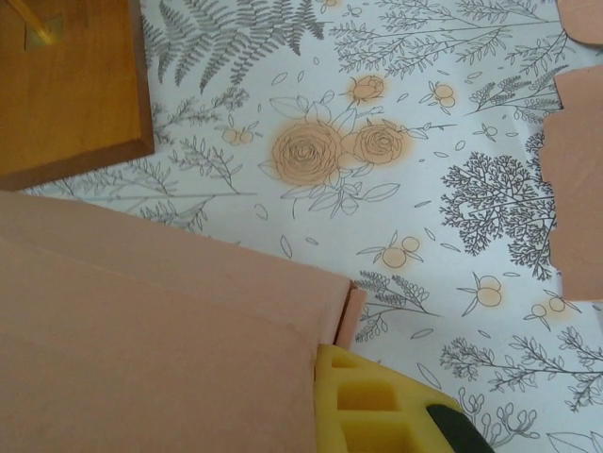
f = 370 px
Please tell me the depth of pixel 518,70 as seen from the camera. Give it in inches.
8.6
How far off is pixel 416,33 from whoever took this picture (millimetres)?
235
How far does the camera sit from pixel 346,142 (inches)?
8.4
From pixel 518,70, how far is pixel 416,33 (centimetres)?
6.6
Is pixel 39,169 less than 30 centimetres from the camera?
Yep.
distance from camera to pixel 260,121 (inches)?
8.8
